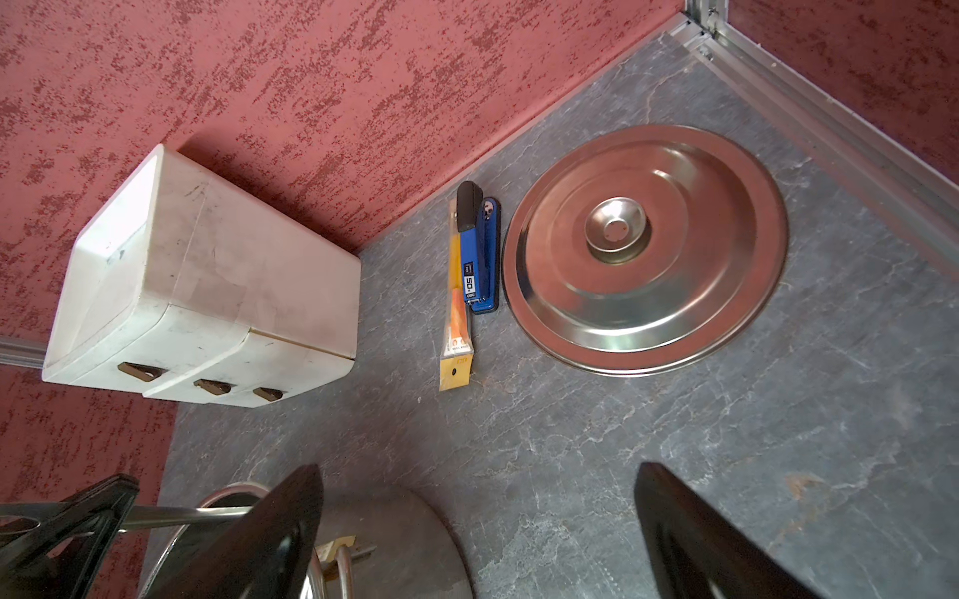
camera to the blue stapler at column 477, row 210 distance pls
[A] 40.7 centimetres
[B] 23.7 centimetres
[A] 40.7 centimetres
Give me the depth of the steel lid at column 644, row 252.
[A] 17.2 centimetres
[B] 9.4 centimetres
[C] 5.1 centimetres
[D] 31.7 centimetres
[D] 31.7 centimetres
Please, the length of the blue stapler at column 477, row 210?
[A] 14.7 centimetres
[B] 7.2 centimetres
[A] 14.7 centimetres
